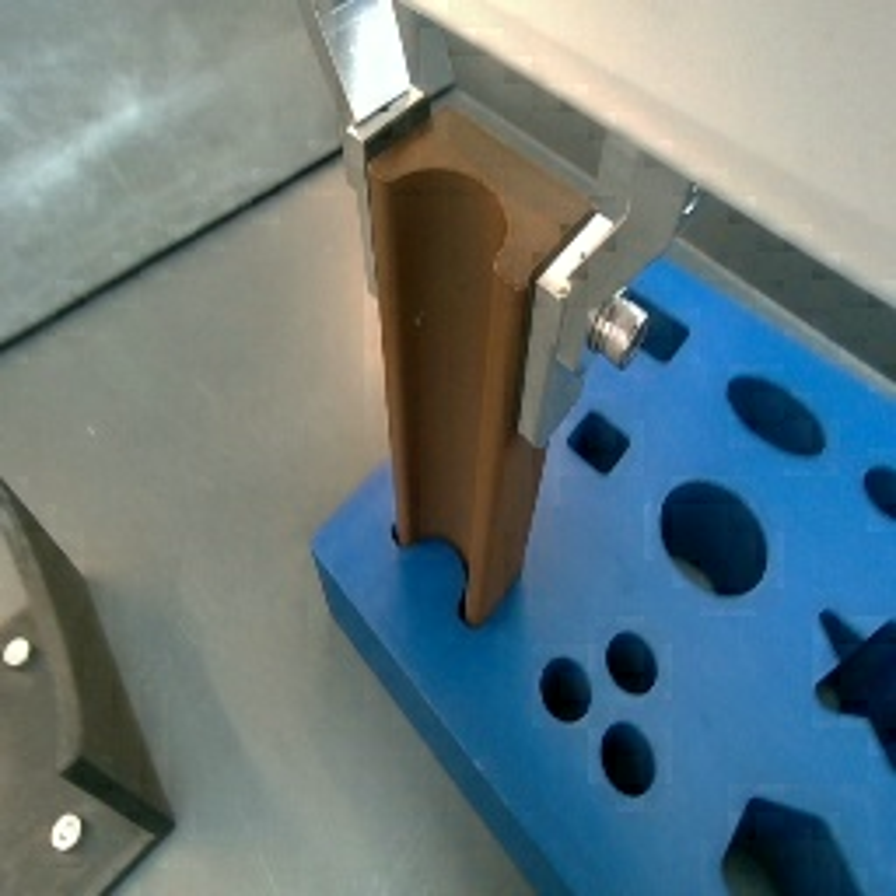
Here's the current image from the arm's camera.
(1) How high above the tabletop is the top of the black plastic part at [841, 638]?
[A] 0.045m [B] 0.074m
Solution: A
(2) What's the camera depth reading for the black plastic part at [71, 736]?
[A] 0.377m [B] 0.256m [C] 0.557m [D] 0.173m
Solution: D
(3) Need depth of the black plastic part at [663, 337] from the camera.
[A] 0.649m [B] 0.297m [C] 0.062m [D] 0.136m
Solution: B
